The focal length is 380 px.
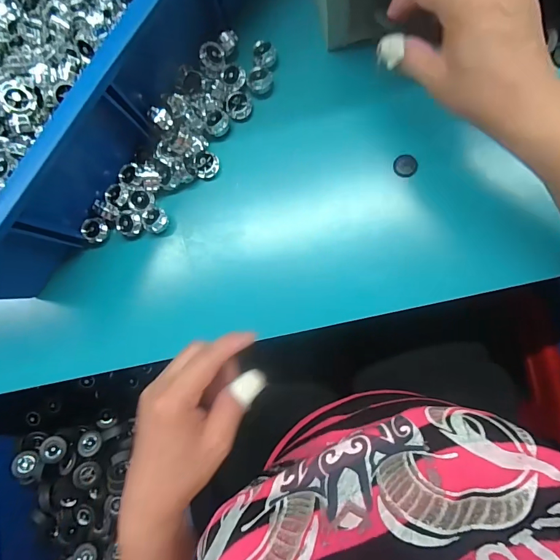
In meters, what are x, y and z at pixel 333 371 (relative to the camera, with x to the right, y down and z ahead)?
(0.078, 0.134, 0.554)

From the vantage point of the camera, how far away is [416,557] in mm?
186

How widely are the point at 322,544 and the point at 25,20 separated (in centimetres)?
51.0

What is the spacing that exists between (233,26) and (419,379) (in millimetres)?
478

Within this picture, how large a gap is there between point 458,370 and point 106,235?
0.454 meters

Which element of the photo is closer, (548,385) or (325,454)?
(325,454)

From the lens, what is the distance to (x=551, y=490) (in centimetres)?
19.8

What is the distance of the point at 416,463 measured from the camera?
23.3 cm

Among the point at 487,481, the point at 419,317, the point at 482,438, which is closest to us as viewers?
the point at 487,481

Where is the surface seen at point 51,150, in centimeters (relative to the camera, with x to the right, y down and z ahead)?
(-16.5, -9.4, 27.4)

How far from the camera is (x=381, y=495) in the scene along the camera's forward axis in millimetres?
227

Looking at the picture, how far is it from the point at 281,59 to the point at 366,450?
1.185 feet

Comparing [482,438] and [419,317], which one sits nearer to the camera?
[482,438]

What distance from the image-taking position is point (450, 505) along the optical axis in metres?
0.201

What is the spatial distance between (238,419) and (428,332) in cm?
36.3

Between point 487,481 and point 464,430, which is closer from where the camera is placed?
point 487,481

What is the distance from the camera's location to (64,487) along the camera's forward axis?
55.8 cm

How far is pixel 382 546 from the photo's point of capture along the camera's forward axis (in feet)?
0.651

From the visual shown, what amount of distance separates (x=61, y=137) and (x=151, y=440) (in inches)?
8.87

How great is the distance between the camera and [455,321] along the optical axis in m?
0.550

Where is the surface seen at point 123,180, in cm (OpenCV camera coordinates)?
(-15.2, -9.7, 36.9)

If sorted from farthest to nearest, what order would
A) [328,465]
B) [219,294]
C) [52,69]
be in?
[219,294]
[52,69]
[328,465]

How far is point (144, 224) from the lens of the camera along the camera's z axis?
36.5 cm
